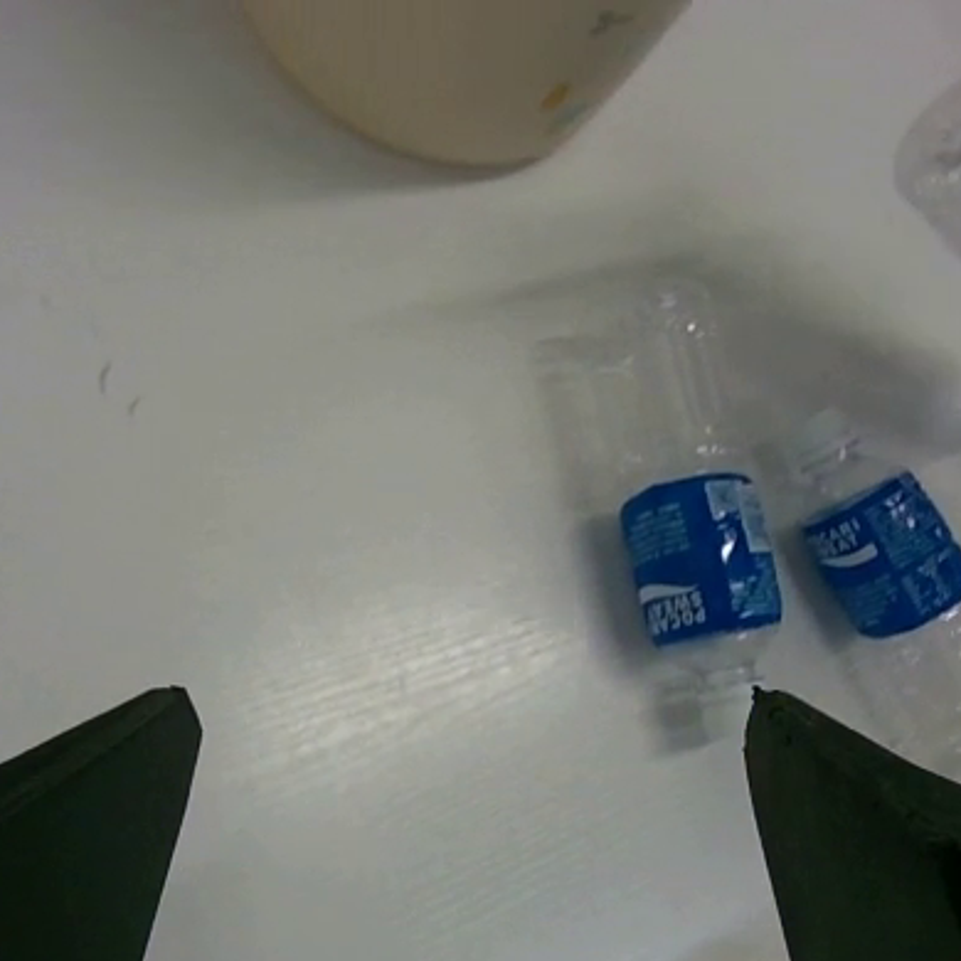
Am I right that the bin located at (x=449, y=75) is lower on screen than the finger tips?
No.
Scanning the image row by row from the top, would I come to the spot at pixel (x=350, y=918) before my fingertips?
No.
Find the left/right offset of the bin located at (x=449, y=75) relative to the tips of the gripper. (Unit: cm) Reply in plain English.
My estimate is 1.3 centimeters left.
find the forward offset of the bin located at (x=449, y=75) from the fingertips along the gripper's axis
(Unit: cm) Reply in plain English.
About 34.4 centimeters along the axis.
